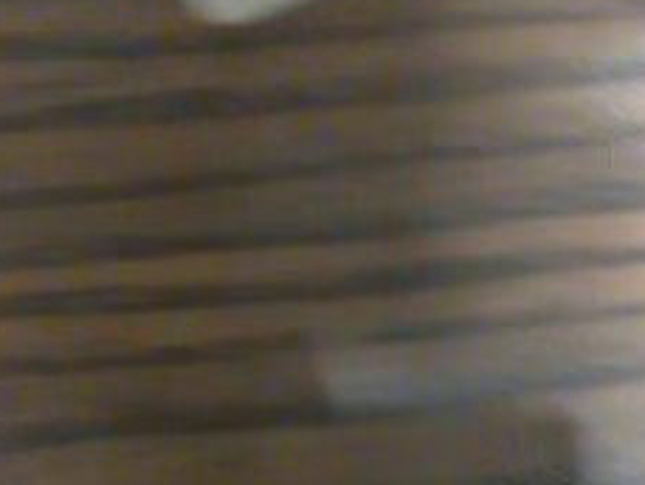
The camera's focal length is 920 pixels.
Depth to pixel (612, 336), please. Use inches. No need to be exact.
About 4 inches
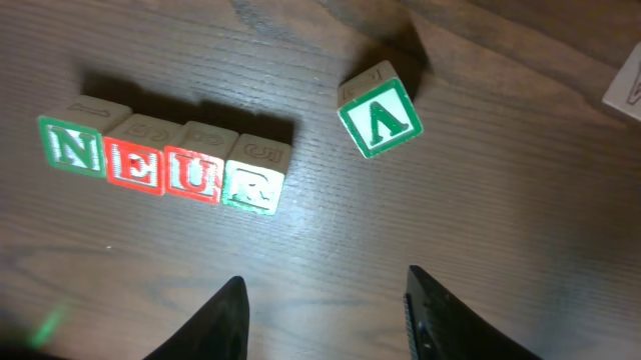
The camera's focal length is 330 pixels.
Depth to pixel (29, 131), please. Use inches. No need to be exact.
About 8 inches
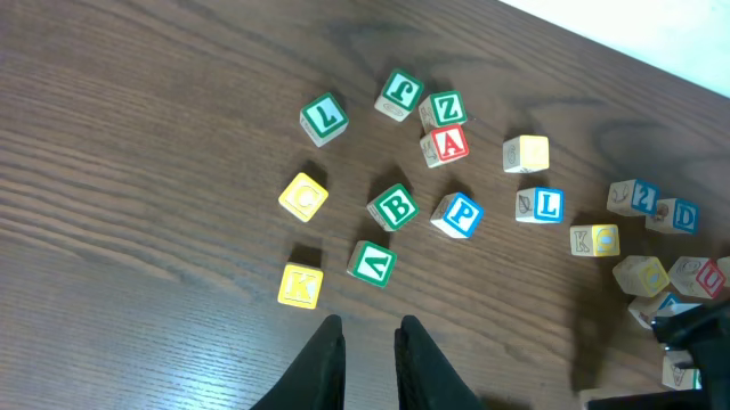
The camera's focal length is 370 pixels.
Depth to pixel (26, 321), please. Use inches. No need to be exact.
About 11 inches
